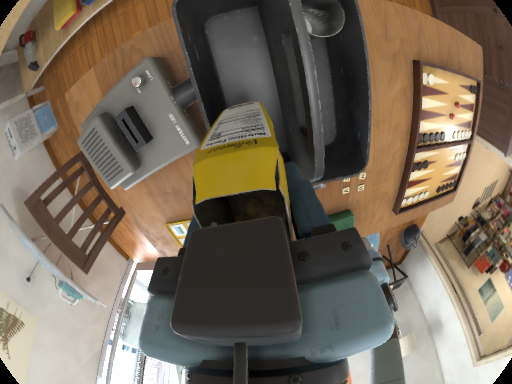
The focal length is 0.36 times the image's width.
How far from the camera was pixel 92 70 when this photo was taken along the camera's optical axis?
23.9cm

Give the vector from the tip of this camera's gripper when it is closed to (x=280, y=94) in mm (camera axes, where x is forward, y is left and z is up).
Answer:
(135, -45, 166)

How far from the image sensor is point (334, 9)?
153mm

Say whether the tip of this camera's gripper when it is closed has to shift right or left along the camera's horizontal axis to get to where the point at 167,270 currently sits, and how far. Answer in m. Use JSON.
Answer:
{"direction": "left", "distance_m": 0.038}

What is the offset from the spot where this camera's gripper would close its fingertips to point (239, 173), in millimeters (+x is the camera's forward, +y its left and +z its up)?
(-86, 5, 0)

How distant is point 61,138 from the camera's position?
958mm

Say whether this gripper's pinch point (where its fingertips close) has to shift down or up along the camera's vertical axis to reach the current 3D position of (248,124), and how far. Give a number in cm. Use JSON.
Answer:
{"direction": "up", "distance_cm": 3.6}

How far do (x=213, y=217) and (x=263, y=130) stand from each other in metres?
0.058

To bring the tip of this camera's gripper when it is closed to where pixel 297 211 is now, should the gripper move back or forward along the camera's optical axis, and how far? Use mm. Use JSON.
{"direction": "back", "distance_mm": 57}

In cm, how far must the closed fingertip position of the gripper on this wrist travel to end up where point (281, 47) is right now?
17.2

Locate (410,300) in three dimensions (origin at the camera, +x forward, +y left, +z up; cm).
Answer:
(181.5, -245.4, -172.4)

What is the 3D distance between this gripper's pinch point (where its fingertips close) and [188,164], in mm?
302

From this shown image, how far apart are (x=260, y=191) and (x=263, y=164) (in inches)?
3.04

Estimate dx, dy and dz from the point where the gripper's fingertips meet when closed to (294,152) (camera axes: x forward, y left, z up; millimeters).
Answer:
(150, -68, 61)

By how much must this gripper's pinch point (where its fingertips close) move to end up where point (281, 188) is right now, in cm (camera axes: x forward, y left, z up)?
(-9.2, -1.1, -0.6)

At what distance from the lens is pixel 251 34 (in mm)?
250

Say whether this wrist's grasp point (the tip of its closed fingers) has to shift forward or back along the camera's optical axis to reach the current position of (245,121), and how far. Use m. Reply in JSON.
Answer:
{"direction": "back", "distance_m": 0.037}

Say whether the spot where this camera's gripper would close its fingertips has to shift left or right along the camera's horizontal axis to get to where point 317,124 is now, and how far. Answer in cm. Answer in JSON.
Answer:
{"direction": "right", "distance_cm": 6.0}

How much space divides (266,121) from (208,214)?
68 mm

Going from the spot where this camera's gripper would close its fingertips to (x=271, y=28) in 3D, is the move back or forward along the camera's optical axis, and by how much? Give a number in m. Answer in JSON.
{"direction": "forward", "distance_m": 0.025}
